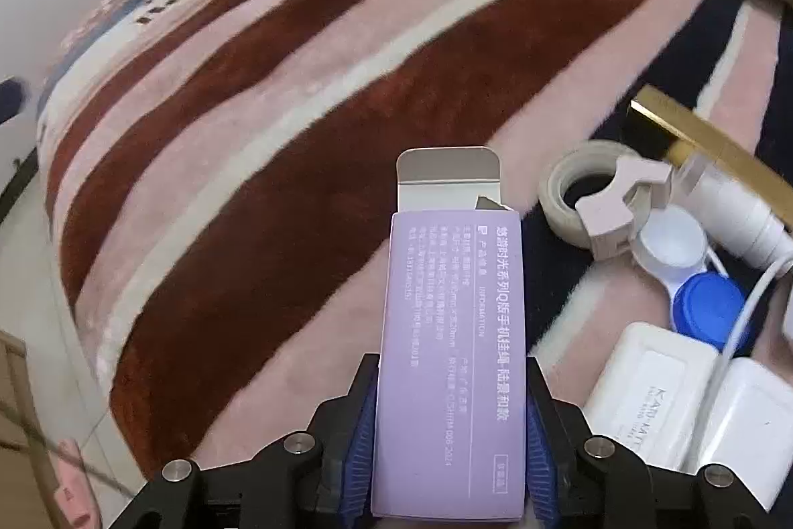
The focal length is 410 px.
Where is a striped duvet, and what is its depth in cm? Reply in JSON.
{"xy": [229, 116], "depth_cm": 19.5}
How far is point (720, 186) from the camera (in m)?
0.126
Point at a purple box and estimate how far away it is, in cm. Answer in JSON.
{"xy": [449, 455], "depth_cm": 8.9}
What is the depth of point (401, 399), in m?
0.095
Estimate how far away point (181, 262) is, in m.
0.154
